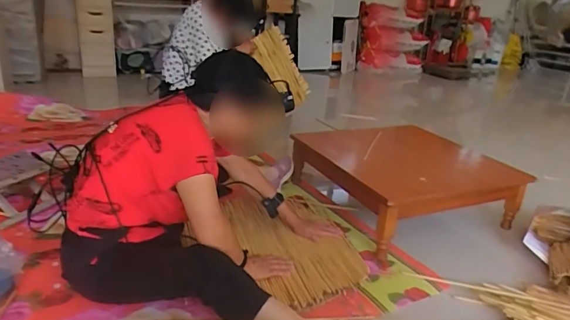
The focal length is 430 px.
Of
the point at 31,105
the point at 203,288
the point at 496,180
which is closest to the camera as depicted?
the point at 203,288

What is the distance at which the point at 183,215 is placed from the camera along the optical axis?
116.7 cm

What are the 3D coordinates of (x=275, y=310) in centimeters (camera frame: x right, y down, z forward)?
(-2.3, 35.8, 103.0)

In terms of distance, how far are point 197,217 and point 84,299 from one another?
1.511ft

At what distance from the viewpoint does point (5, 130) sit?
2.197 m

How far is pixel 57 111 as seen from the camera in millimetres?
2570

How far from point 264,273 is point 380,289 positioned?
354 millimetres

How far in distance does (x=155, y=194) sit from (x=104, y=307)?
351mm

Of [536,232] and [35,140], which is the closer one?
[536,232]

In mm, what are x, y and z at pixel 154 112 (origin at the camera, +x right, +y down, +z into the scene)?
(-313, -113, 1042)

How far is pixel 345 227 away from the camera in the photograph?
1.647m

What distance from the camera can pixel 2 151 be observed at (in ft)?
6.837

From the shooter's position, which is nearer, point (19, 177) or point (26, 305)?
point (26, 305)

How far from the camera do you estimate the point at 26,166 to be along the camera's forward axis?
1.557 m

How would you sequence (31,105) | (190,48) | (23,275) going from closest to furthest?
(23,275)
(190,48)
(31,105)

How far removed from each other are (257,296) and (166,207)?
323 mm

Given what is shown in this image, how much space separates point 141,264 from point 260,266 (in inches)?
14.53

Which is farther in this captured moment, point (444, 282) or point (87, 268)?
point (444, 282)

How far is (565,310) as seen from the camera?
121.2cm

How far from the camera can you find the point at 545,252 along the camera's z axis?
155.4 cm

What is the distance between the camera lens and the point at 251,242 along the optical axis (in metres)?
1.540

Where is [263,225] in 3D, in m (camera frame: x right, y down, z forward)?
(-0.077, 0.234, 1.556)

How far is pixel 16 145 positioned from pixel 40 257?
107.9 cm
